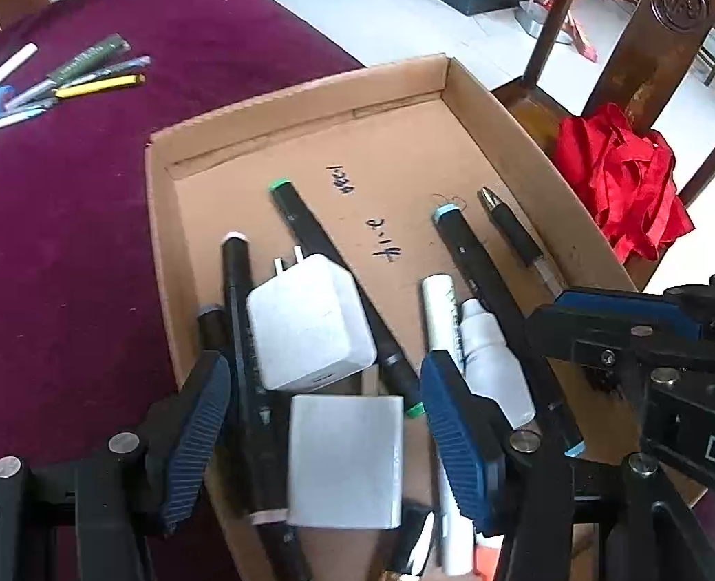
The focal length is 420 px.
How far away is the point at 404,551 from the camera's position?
0.506 ft

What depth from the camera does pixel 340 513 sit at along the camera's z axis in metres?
0.15

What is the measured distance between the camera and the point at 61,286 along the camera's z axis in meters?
0.22

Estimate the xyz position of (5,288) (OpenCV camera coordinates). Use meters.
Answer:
(-0.234, 0.006, 0.213)

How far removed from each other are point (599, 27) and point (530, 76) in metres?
1.84

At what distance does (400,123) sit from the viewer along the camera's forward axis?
26.6 cm

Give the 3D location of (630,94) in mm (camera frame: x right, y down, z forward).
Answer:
(454, -301, 533)

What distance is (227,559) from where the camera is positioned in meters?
0.17

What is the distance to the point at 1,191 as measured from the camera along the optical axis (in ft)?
0.81

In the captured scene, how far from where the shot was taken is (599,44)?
1665 mm

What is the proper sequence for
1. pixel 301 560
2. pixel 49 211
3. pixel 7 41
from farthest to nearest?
pixel 7 41, pixel 49 211, pixel 301 560

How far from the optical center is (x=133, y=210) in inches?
9.60

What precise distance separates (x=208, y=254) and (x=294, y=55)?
19.8 cm

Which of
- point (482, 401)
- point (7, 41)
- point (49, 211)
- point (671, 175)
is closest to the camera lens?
point (482, 401)

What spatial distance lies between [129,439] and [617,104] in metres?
0.76

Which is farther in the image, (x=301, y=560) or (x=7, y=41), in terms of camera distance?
(x=7, y=41)

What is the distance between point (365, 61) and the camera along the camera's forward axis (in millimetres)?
1453

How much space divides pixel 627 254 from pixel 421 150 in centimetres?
47.8

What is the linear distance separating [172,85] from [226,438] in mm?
280

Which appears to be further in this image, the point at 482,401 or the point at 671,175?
the point at 671,175

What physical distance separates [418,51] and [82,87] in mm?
1529

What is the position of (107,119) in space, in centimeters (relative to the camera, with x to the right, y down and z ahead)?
(-20.1, -13.5, 27.9)
